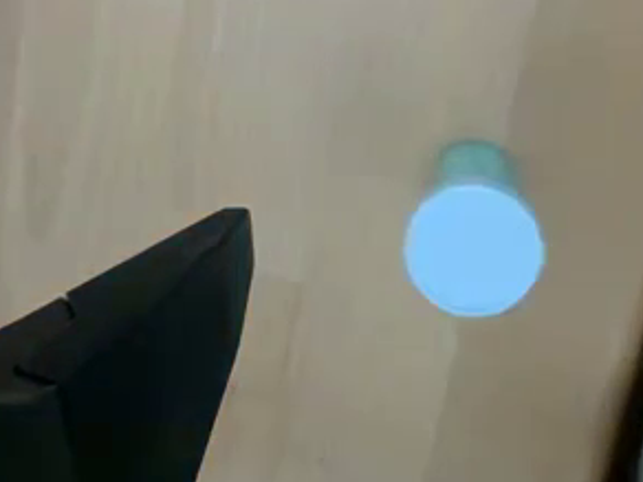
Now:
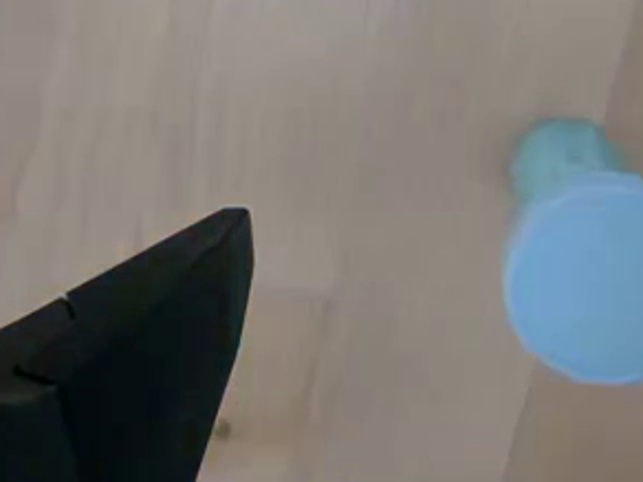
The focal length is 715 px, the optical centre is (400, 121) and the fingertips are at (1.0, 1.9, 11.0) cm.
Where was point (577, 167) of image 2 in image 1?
[480, 178]
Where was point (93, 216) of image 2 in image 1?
[115, 218]
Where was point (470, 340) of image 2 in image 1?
[407, 316]
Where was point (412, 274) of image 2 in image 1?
[363, 263]
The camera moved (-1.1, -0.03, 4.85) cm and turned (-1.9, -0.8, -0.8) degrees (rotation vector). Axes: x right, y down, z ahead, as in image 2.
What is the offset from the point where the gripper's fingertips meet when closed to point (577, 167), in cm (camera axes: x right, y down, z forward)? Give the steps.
Match in image 1: (480, 178)
Lens distortion: small
Corrected for the turn = (480, 178) rotated by (1.9, 0.8, 0.8) degrees = (489, 155)
Parallax in x = 489 − 577 = -88 px
Pixels from centre = 489 − 400 = 89 px
Depth = (focal length × move right − pixels from centre × move ahead) ÷ parallax = (715 × (-1.1) − 89 × 4.85) ÷ (-88) = (-786.5 − 431.65) ÷ (-88) = -1218.15 ÷ (-88) = 13.8 cm
Right of the camera = (x − centre x) × depth ÷ focal length = (577 − 400) × 13.8 ÷ 715 = 3.4 cm
Down from the camera = (y − centre y) × depth ÷ focal length = (167 − 121) × 13.8 ÷ 715 = 0.9 cm
Offset = (right, down, depth) − fingertips = (3.4, 0.9, 13.8) − (1.0, 1.9, 11.0) = (2.4, -1.0, 2.8) cm
If I closed now, would that point be between the fingertips? no
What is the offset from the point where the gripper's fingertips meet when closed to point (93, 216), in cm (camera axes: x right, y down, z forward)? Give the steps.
Match in image 1: (115, 218)
Lens distortion: small
Corrected for the turn = (115, 218) rotated by (1.9, 0.8, 0.8) degrees = (126, 190)
Parallax in x = 126 − 93 = 33 px
Pixels from centre = 126 − 400 = -274 px
Depth = (focal length × move right − pixels from centre × move ahead) ÷ parallax = (715 × (-1.1) − (-274) × 4.85) ÷ 33 = (-786.5 − (-1328.9)) ÷ 33 = 542.4 ÷ 33 = 16.4 cm
Right of the camera = (x − centre x) × depth ÷ focal length = (93 − 400) × 16.4 ÷ 715 = -7.0 cm
Down from the camera = (y − centre y) × depth ÷ focal length = (216 − 121) × 16.4 ÷ 715 = 2.2 cm
Offset = (right, down, depth) − fingertips = (-7.0, 2.2, 16.4) − (1.0, 1.9, 11.0) = (-8.0, 0.3, 5.4) cm
If I closed now, would that point be between the fingertips? no
